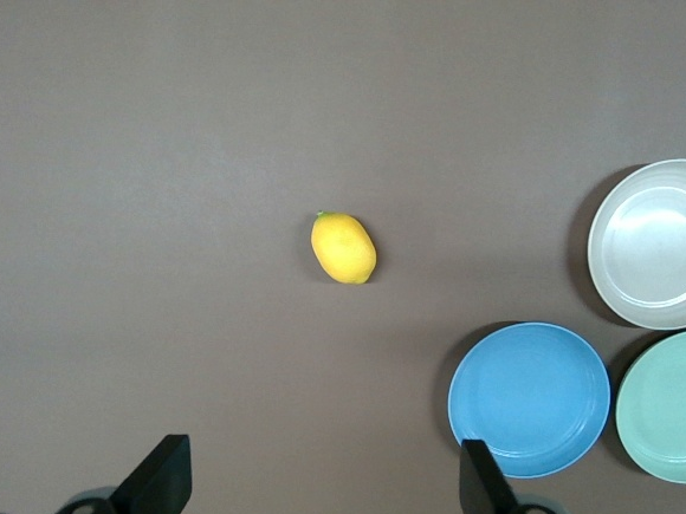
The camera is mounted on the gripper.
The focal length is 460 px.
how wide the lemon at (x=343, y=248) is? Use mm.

62

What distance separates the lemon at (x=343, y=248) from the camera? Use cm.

49.2

